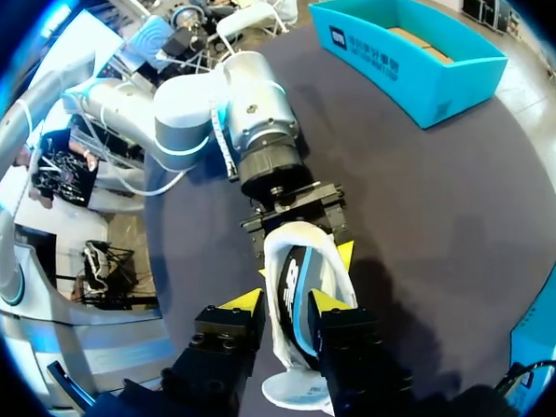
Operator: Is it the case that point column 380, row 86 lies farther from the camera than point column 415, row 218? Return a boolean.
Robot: True
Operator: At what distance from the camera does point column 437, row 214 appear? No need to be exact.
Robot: 21 cm
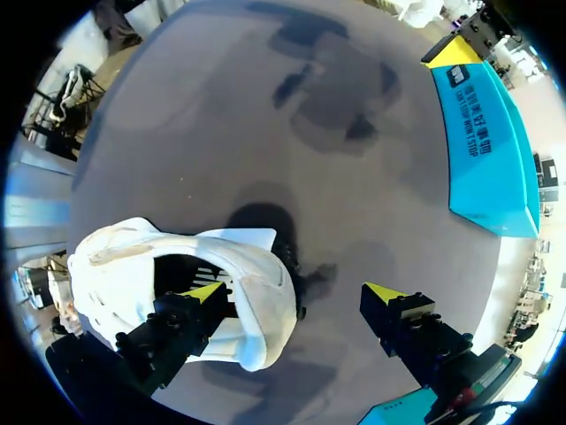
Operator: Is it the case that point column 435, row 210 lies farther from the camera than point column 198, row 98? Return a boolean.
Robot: True
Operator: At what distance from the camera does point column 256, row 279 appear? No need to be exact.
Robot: 9 cm
